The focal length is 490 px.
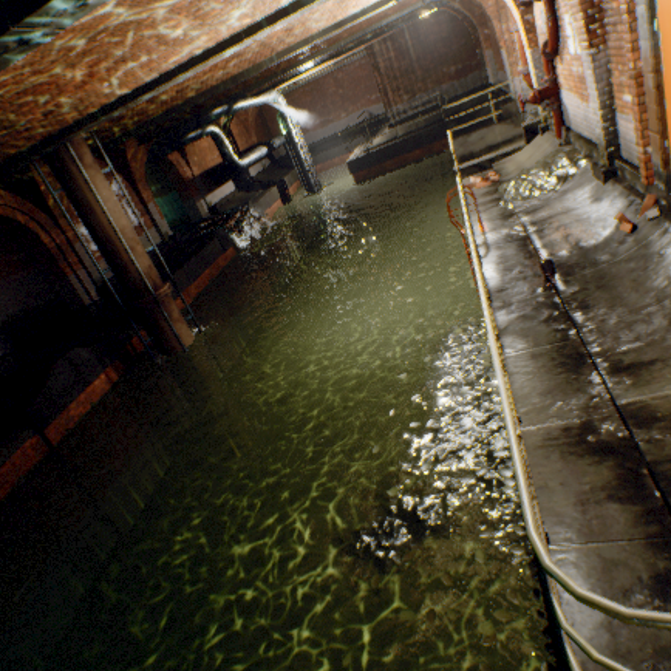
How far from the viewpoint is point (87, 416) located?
1175cm

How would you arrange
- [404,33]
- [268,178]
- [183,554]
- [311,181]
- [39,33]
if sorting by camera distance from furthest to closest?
[268,178], [311,181], [404,33], [183,554], [39,33]

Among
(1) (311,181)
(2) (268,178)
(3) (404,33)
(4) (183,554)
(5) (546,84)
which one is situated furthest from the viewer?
(2) (268,178)

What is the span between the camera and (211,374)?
14034mm

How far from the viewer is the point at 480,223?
9.09 metres

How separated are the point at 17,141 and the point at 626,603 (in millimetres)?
10357

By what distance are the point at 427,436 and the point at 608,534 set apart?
949cm

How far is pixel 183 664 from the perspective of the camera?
9497 millimetres

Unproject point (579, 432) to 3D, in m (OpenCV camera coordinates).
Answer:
(1.98, 0.80, 4.21)

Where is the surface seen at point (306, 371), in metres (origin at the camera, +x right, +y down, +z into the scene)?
(-1.15, 1.38, 18.54)

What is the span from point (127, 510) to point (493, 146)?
1491 centimetres

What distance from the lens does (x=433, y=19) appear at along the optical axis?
23.8 metres

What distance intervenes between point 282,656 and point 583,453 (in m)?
7.82

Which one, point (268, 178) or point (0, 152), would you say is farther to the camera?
point (268, 178)

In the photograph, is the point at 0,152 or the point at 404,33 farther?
the point at 404,33

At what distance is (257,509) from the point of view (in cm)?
1273

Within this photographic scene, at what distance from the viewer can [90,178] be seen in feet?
37.6

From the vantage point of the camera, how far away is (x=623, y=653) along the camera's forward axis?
8.97 ft

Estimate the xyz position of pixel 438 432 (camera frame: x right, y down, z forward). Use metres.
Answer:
(2.55, 2.46, 12.71)

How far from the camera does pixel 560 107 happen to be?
1067 cm

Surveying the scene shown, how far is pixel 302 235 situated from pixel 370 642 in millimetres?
25031

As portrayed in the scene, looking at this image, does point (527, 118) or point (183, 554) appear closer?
point (183, 554)

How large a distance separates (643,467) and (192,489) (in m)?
12.4
